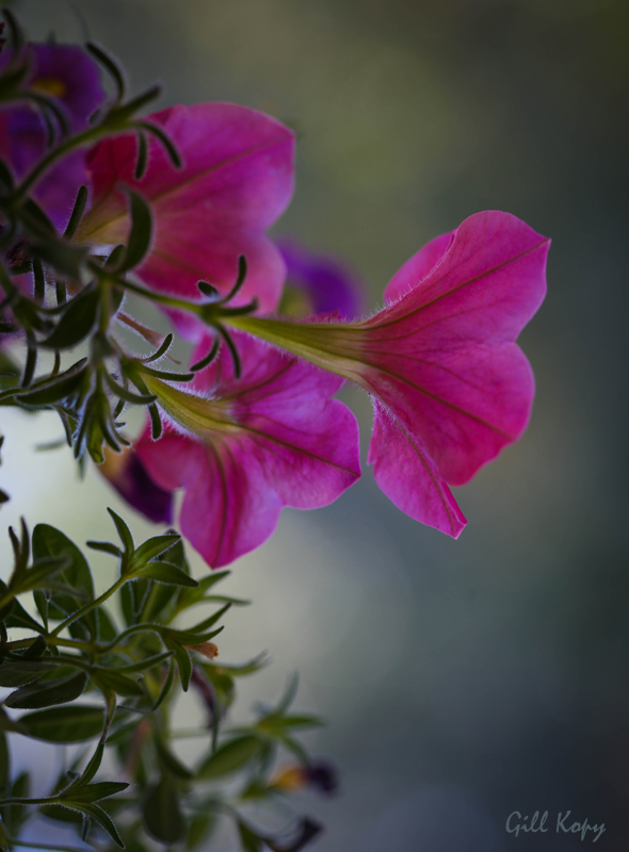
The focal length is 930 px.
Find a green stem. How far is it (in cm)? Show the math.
Location: (53, 158)
Endpoints: (12, 199), (101, 126)
Size in pixels = sqrt((101 - 12)^2 + (199 - 126)^2) = 115 px
Actual size: about 1.9 cm
Distance = focal length * actual size / size in pixels = 930 * 1.9 / 115 = 15.4 cm
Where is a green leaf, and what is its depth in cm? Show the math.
Location: (68, 576)
Endpoints: (47, 524), (90, 636)
Size in pixels = sqrt((90 - 47)^2 + (636 - 524)^2) = 120 px
Actual size: about 2.7 cm
Distance = focal length * actual size / size in pixels = 930 * 2.7 / 120 = 20.9 cm
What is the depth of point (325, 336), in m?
0.20
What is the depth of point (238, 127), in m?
0.23
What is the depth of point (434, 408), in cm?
19.0
